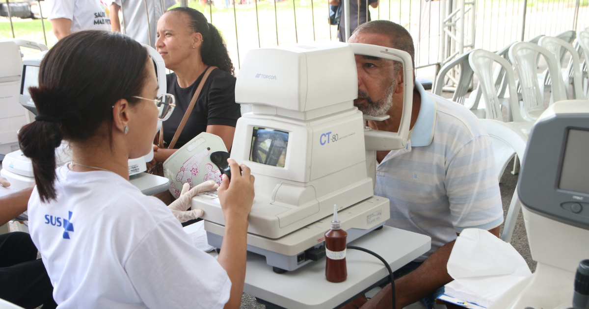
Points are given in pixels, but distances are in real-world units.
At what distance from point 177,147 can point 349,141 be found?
1.45m

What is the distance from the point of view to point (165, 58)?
260 cm

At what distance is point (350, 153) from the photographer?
133 centimetres

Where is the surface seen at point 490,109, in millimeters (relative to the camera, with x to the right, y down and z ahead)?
(1479, -343, 3578)

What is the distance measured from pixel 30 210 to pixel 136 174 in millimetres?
1018

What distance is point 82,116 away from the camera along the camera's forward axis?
0.94m

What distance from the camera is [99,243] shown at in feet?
2.97

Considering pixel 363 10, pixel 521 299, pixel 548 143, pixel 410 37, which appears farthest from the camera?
pixel 363 10

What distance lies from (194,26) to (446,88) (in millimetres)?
5072

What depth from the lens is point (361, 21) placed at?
205 inches

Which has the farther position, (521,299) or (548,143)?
(521,299)

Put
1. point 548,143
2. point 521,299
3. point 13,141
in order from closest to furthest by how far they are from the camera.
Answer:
point 548,143, point 521,299, point 13,141

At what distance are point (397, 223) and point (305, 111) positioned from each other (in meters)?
0.72

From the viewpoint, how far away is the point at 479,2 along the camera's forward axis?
34.9 ft

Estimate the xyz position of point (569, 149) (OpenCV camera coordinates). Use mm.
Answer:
(336, -6, 578)

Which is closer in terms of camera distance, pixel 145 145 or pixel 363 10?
pixel 145 145

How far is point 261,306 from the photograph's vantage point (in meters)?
2.49

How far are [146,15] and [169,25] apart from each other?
4.41 ft

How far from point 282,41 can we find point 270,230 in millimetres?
8685

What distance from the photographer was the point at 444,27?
6.35 metres

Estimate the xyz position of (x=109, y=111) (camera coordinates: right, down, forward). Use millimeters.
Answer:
(-378, -89, 966)

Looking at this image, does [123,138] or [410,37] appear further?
[410,37]

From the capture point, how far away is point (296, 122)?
1222mm
